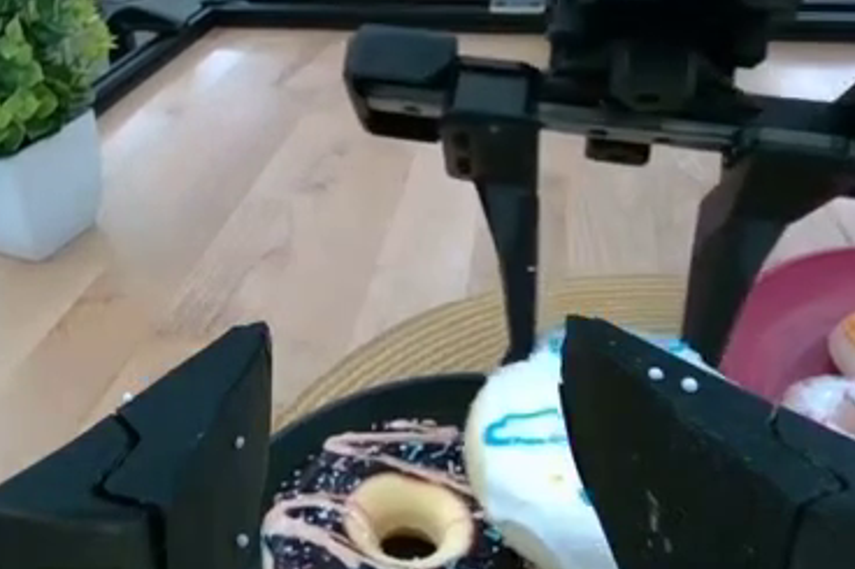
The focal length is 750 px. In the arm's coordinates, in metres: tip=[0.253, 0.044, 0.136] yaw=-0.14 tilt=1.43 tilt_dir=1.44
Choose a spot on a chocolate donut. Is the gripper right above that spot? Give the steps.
Chocolate donut: at (405, 526)
Where the gripper would land: below the image
Gap right in the image: about 0.003 m
Gap up in the image: about 0.065 m
Image right, in the arm's axes = (cos(yaw), sin(yaw)) = (cos(-0.14), sin(-0.14)) = (0.990, -0.140)
Image up, in the arm's axes = (-sin(yaw), cos(yaw)) = (0.140, 0.990)
Move = gap right * image right + gap up * image up = 0.003 * (0.990, -0.140) + 0.065 * (0.140, 0.990) = (0.012, 0.064) m
Goal = tip + move = (0.253, 0.044) + (0.012, 0.064) = (0.265, 0.108) m
Distance to move = sqrt(0.012^2 + 0.064^2) = 0.065 m
Lined up (within 0.02 m)? 0.065 >= 0.02, so no
